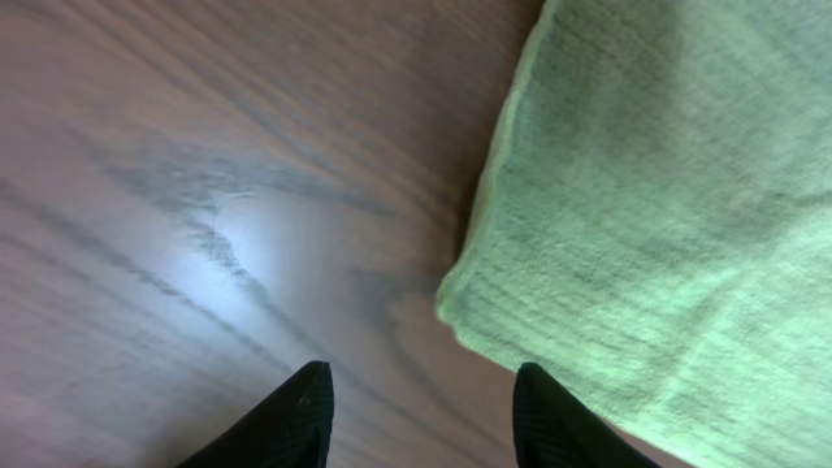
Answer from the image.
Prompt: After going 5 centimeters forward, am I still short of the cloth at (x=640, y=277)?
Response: Yes.

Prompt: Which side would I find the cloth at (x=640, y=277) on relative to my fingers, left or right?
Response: right

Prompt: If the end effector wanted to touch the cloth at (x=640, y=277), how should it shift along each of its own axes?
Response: Right by 10.4 centimeters / down by 3.2 centimeters / forward by 9.7 centimeters.

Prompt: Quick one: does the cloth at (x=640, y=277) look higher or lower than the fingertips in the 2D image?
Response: Higher.

